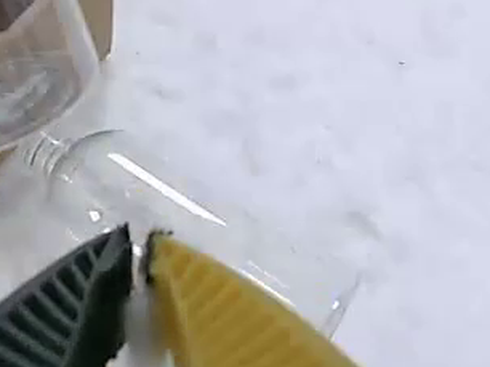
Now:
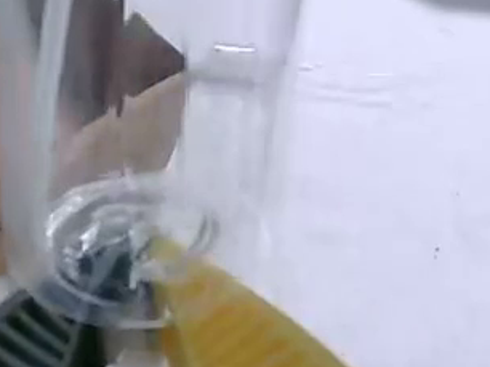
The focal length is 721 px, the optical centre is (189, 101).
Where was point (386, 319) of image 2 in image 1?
[355, 145]
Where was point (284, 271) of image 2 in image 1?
[249, 124]
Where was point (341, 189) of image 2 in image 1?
[297, 29]
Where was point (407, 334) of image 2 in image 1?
[377, 153]
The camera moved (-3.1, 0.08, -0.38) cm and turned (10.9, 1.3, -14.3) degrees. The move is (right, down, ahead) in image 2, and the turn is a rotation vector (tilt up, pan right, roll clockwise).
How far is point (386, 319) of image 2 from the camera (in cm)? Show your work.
Match in image 1: (355, 145)
Lens distortion: small
With the camera's turn undone = (355, 145) rotated by (-10.9, -1.3, 14.3) degrees = (310, 324)
Parallax in x = 310 - 386 = -76 px
Pixels from centre = 310 - 189 = 121 px
Depth = (focal length * move right - pixels from centre * move ahead) / parallax = (721 * (-3.1) - 121 * (-0.38)) / (-76) = (-2235.1 - (-45.98)) / (-76) = -2189.12 / (-76) = 28.8 cm
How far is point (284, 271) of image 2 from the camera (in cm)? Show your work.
Match in image 1: (249, 124)
Lens distortion: small
With the camera's turn undone = (249, 124) rotated by (-10.9, -1.3, 14.3) degrees = (209, 275)
Parallax in x = 209 - 284 = -75 px
Pixels from centre = 209 - 189 = 20 px
Depth = (focal length * move right - pixels from centre * move ahead) / parallax = (721 * (-3.1) - 20 * (-0.38)) / (-75) = (-2235.1 - (-7.6)) / (-75) = -2227.5 / (-75) = 29.7 cm
